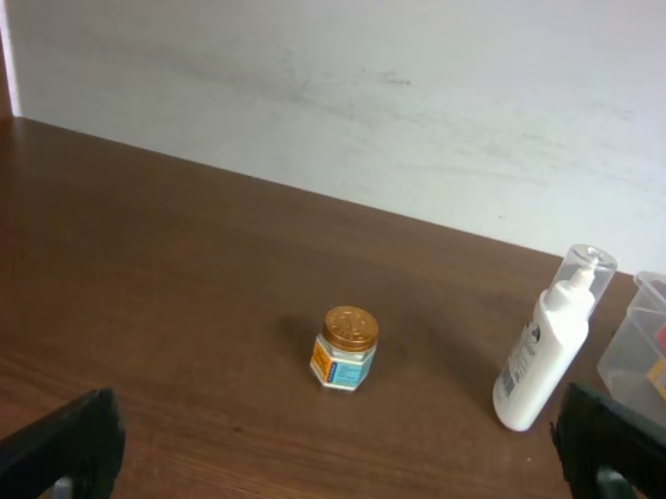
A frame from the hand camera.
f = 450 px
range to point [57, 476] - 7.5 cm.
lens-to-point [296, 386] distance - 32.1 cm.
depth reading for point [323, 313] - 40.0 cm.
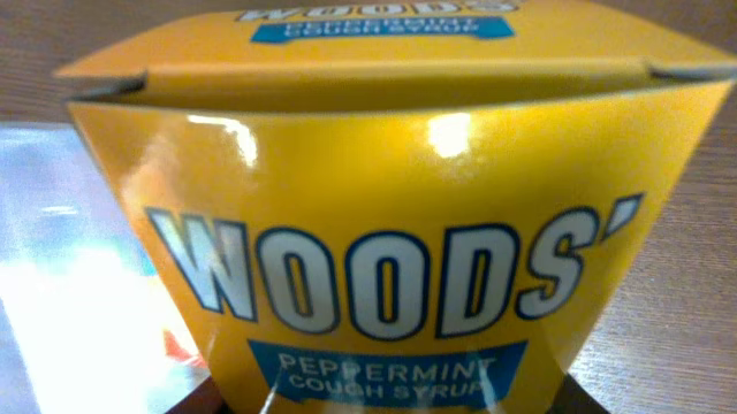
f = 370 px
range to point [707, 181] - 19.4 cm.
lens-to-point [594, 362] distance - 23.2 cm.
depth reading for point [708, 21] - 17.6 cm.
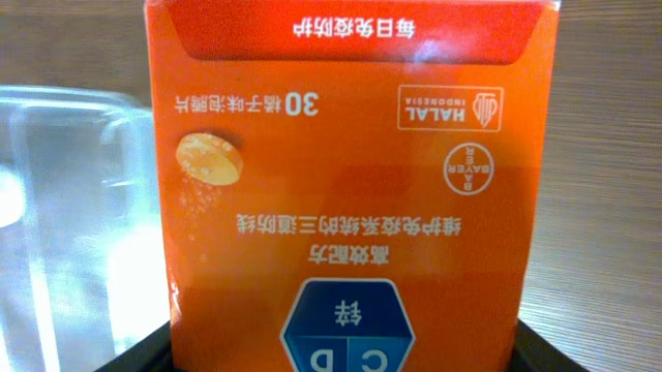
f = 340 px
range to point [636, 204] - 22.7 cm.
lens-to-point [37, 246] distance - 35.1 cm.
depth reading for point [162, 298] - 33.0 cm.
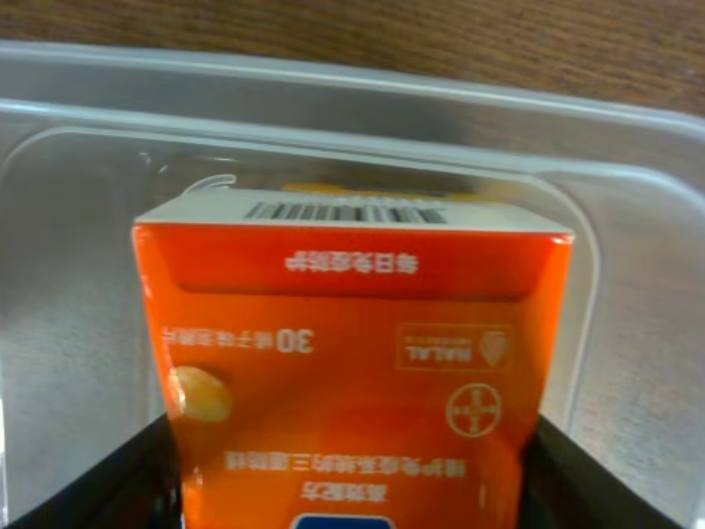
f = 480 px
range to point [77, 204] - 15.9 cm.
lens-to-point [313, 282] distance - 7.2 cm.
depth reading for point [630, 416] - 16.9 cm.
